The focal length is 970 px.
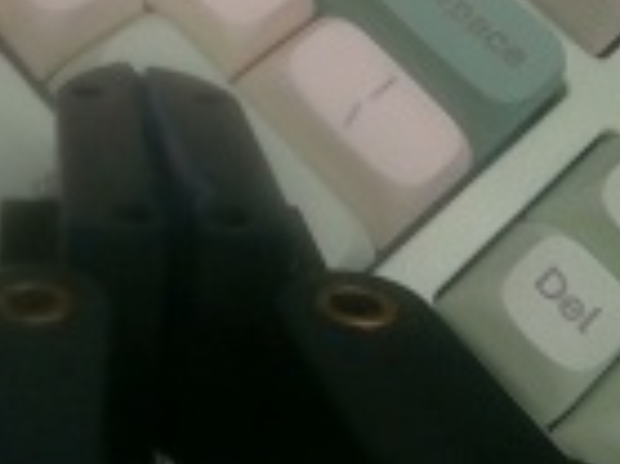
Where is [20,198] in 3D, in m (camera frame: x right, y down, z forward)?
(-0.029, -0.003, 0.094)

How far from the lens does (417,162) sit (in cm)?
12.2

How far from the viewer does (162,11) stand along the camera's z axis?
122mm

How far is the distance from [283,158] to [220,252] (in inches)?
1.73

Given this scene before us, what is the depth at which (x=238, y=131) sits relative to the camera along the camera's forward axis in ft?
0.293

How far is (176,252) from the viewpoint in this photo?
78 millimetres

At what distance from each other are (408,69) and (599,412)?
46 mm

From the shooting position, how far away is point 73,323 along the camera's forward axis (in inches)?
2.62

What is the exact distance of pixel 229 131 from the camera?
8.9 cm

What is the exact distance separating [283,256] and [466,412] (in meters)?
0.019

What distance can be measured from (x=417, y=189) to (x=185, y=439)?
5.2 cm

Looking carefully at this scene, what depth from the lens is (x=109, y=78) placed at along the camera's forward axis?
9.7cm

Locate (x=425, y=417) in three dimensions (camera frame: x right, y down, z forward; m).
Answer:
(0.007, 0.011, 0.065)

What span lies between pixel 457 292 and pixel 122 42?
0.163 ft

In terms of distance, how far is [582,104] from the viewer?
0.142 meters

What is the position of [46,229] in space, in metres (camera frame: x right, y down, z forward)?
(-0.022, 0.000, 0.081)

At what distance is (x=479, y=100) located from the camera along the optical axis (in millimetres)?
129
